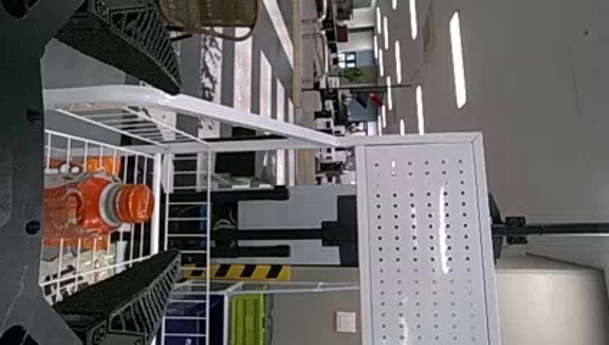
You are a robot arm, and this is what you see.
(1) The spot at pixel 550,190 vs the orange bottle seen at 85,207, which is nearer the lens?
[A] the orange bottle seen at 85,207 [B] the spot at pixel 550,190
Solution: A
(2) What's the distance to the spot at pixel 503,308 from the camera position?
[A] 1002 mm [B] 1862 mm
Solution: B
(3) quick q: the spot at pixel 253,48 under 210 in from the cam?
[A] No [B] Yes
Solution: B
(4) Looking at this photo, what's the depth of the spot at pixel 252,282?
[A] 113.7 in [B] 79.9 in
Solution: B
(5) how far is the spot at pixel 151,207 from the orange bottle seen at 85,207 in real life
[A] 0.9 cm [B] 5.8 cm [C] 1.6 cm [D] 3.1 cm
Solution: B
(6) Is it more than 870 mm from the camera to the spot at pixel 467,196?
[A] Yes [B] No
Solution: B
